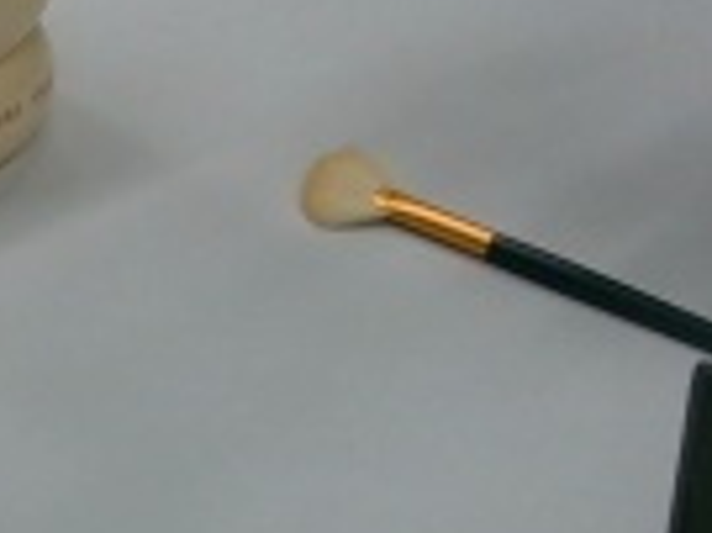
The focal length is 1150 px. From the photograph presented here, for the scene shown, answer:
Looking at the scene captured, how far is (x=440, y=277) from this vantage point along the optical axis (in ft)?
1.037

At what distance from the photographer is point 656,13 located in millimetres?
471

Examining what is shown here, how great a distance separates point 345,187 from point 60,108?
0.315 feet

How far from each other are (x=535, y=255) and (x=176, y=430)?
0.377 ft

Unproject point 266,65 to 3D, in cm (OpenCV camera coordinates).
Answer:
(-3.2, -6.8, 39.4)

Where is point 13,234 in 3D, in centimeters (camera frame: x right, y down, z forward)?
(-9.2, -0.9, 29.9)

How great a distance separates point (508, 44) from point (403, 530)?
0.237 meters

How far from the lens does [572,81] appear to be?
41.8cm

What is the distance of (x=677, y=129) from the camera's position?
401 millimetres

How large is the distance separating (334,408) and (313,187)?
0.085 metres

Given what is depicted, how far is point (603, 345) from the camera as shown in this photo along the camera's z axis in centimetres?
30.4

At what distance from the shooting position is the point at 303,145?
0.357m

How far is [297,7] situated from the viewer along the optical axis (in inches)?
17.08

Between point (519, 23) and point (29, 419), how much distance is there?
0.269 metres

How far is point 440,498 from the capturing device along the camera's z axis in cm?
25.1

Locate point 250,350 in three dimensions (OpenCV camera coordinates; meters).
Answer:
(-0.026, 0.021, 0.279)

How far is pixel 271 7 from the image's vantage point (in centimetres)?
43.1

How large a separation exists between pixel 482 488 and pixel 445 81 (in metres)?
0.183
